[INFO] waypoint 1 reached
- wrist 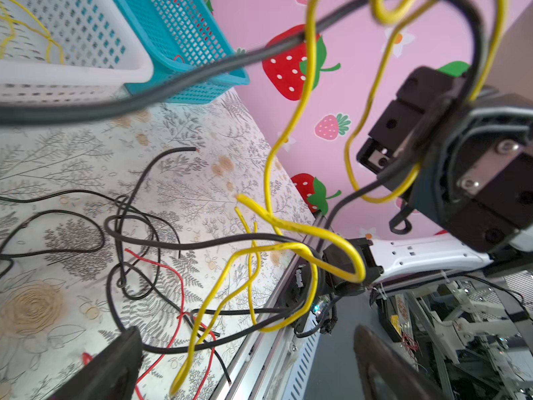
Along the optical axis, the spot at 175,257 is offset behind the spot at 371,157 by 10.3 centimeters.
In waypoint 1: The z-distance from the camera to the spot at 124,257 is 24.2 centimeters.
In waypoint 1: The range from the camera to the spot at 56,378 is 16.2 centimeters.
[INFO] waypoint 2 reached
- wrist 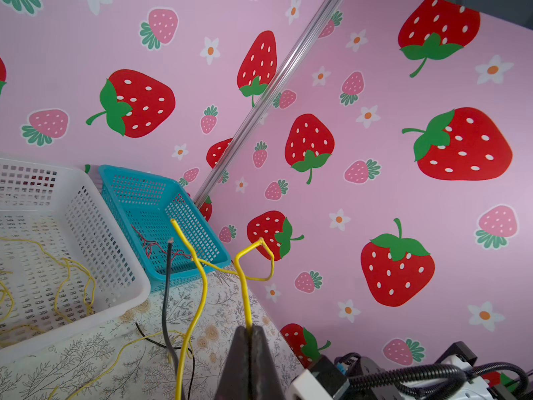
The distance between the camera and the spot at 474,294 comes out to 56.7 centimeters.
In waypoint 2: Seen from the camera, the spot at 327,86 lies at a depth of 76.7 centimeters.
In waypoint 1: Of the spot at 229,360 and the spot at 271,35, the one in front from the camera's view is the spot at 229,360.
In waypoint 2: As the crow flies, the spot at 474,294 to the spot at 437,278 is 7.4 centimeters.
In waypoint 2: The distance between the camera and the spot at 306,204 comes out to 76.7 centimeters.
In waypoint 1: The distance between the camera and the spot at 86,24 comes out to 26.2 centimeters.
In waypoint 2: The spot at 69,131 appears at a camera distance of 49.9 centimeters.
